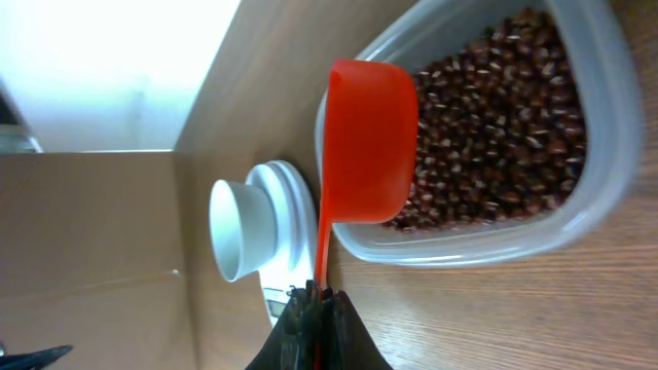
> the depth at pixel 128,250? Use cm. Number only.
103.5
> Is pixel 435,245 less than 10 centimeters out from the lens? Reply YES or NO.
NO
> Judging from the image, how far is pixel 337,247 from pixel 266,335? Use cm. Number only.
27.3
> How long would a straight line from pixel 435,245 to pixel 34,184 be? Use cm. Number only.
121.1
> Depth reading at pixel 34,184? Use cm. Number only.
96.4
